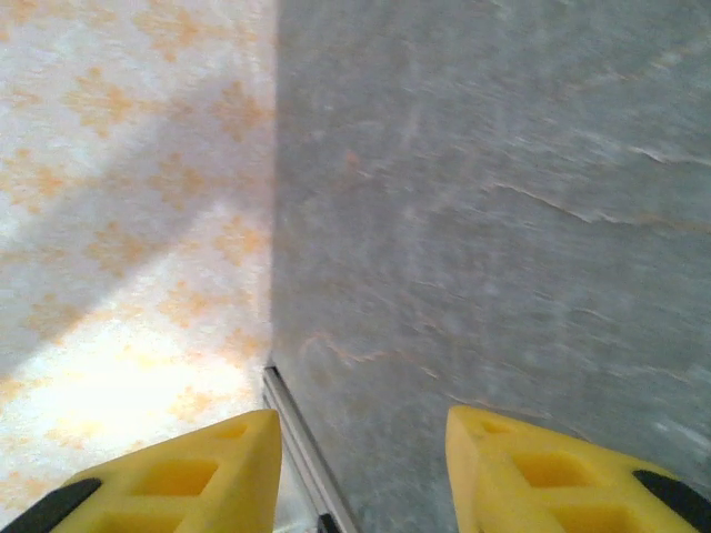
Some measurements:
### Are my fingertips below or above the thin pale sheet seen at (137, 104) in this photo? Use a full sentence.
In the photo, the fingertips are below the thin pale sheet seen at (137, 104).

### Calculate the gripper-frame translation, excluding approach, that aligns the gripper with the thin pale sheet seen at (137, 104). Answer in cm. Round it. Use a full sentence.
Move the gripper 21 cm to the left and 3 cm up.

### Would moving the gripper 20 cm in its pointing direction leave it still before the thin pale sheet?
Yep

